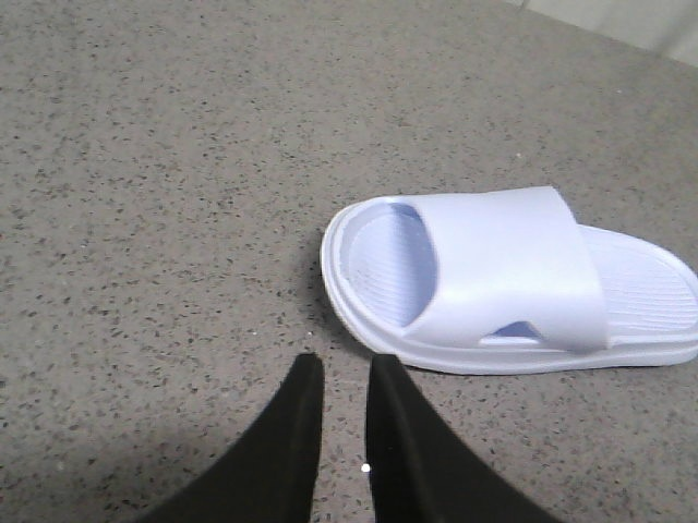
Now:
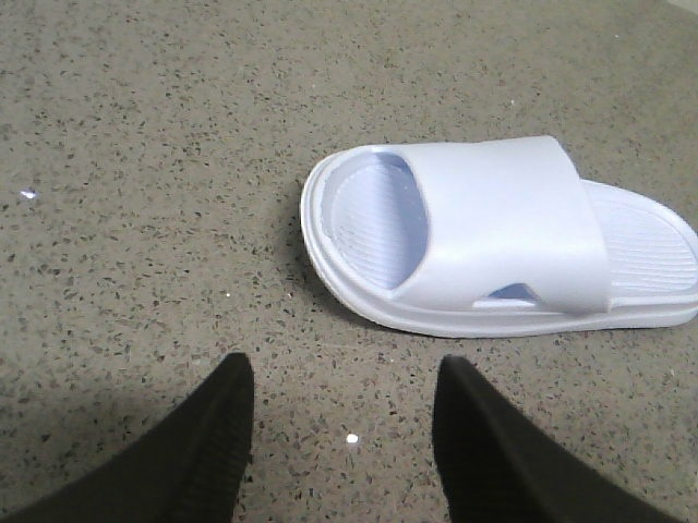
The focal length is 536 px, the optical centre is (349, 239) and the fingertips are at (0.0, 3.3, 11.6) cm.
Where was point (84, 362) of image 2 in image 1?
[127, 393]
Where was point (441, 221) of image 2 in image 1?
[448, 264]
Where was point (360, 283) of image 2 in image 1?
[375, 322]
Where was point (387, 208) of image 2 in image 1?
[400, 253]
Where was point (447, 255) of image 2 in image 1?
[454, 295]
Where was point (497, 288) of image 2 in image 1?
[502, 326]
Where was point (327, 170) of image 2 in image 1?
[345, 219]
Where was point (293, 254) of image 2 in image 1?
[314, 296]
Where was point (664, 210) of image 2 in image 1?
[666, 255]
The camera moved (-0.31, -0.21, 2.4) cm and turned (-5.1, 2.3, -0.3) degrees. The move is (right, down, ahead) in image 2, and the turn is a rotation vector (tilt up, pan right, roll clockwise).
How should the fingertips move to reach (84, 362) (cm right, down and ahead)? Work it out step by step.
Same point in image 1: (127, 393)
Lens distortion: small
Corrected for the turn = (127, 393) rotated by (5.1, -2.3, 0.3) degrees = (106, 344)
Parallax in x = 106 - 84 = 22 px
Pixels from centre = 106 - 349 = -243 px
Depth = (focal length · move right - pixels from centre · move ahead) / parallax = (536 · (-0.31) - (-243) · 2.4) / 22 = (-166.16 - (-583.2)) / 22 = 417.04 / 22 = 19.0 cm
Right of the camera = (x - centre x) · depth / focal length = (84 - 349) · 19.0 / 536 = -9.4 cm
Down from the camera = (y - centre y) · depth / focal length = (362 - 239) · 19.0 / 536 = 4.4 cm
From the fingertips = (right, down, depth) - fingertips = (-9.4, 4.4, 19.0) - (0.0, 3.3, 11.6) = (-9.4, 1.1, 7.4) cm
Is that point where the fingertips would close? no
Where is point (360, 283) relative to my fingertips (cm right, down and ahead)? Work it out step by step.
Same point in image 1: (375, 322)
Lens distortion: small
Corrected for the turn = (375, 322) rotated by (5.1, -2.3, 0.3) degrees = (353, 274)
Parallax in y = 274 - 283 = -9 px, too small to triangulate
Depth by eye ≈ 20.8 cm
Right of the camera = (x - centre x) · depth / focal length = (360 - 349) · 20.8 / 536 = 0.4 cm
Down from the camera = (y - centre y) · depth / focal length = (283 - 239) · 20.8 / 536 = 1.7 cm
From the fingertips = (right, down, depth) - fingertips = (0.4, 1.7, 20.8) - (0.0, 3.3, 11.6) = (0.4, -1.6, 9.2) cm
Is that point where the fingertips would close? no
